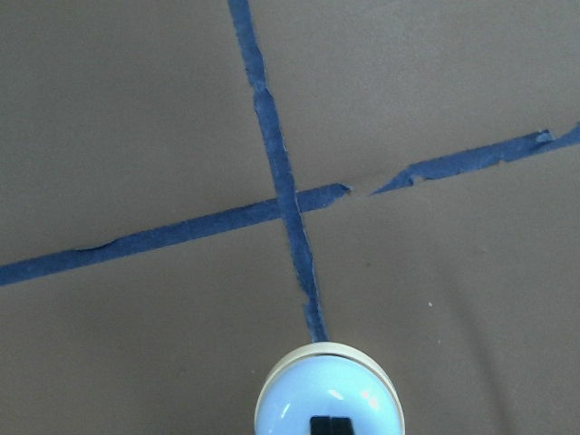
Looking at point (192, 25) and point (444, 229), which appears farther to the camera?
point (192, 25)

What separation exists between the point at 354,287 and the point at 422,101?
0.094 meters

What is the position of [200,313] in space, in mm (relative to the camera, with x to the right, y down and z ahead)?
(-43, 46, 200)

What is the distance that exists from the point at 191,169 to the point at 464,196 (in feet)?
0.428

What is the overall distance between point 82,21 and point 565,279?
0.269m

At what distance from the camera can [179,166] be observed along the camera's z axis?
20.7cm

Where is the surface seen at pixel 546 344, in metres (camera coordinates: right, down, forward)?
(0.113, 0.057, 0.185)

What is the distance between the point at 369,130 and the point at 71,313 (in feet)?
0.559

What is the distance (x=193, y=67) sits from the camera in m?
0.211

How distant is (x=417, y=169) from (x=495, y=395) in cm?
10.7

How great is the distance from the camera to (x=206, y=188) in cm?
20.5

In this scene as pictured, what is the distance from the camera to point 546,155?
0.192 meters

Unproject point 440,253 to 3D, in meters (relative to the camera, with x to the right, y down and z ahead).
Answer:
(0.069, 0.017, 0.193)

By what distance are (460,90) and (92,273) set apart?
199 mm

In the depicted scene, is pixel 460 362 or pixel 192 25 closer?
pixel 460 362

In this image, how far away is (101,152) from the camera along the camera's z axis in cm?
21.2

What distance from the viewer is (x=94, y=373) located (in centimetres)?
20.2

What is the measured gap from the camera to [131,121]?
0.212 m

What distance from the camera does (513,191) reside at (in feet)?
0.631

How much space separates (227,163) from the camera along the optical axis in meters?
0.205
